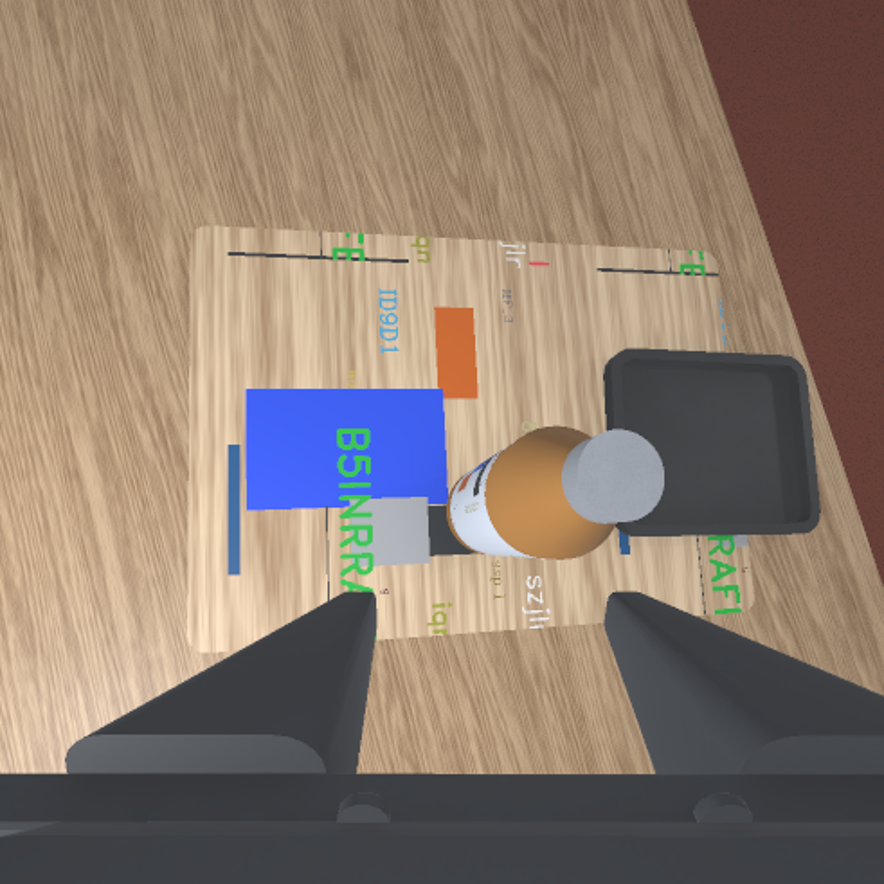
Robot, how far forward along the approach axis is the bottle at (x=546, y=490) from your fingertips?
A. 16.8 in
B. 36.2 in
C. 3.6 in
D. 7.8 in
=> C.
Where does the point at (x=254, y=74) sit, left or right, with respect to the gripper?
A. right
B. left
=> B.
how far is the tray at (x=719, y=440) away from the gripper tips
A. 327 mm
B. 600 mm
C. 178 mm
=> A.
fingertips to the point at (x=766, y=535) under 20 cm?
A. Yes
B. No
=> B.
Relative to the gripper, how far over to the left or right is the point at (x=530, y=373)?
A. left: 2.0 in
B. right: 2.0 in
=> B.
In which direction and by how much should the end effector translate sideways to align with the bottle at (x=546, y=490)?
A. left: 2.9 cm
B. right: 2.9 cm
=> B.
